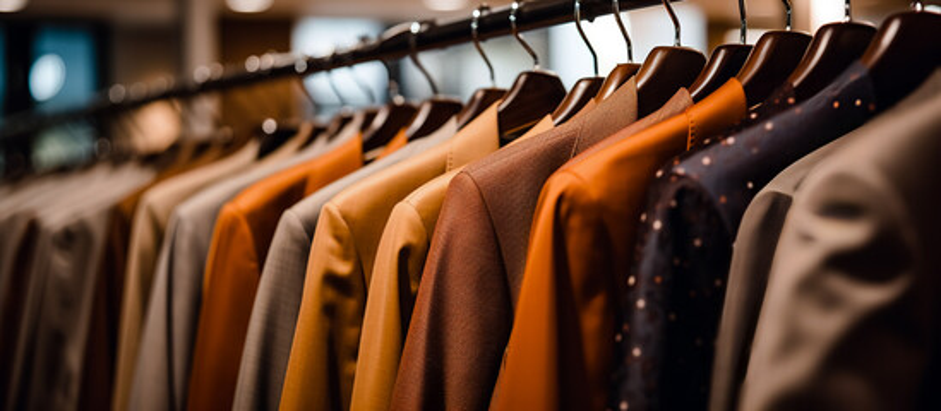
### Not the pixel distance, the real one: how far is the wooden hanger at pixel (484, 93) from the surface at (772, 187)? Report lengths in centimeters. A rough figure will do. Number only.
47

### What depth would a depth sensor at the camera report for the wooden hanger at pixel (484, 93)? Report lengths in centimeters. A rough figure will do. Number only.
149

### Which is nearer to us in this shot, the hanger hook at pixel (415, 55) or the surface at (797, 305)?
surface at (797, 305)

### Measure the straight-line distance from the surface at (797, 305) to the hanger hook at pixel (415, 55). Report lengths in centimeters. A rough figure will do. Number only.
75

